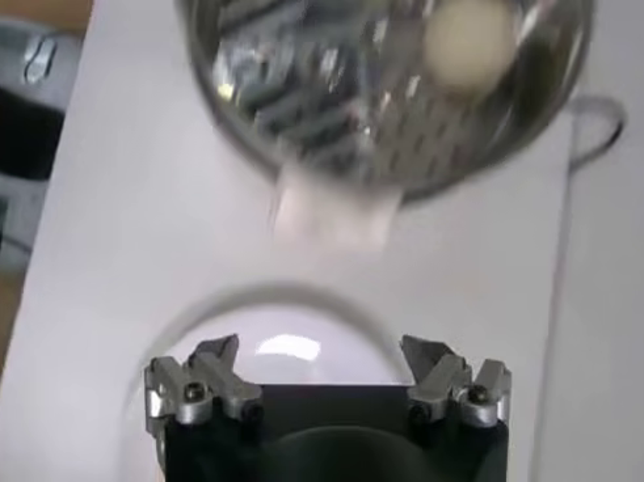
Which one is closer to the lens, the surface at (476, 436) or the surface at (311, 300), in this image? -> surface at (476, 436)
Tell me the distance from the viewpoint to the surface at (180, 342). Use mm. Digits only. -> 432
For this photo, is the surface at (609, 208) or the surface at (420, 370) closer to the camera? -> surface at (420, 370)
Range to the surface at (179, 122)? Use mm. Digits only. -> 465
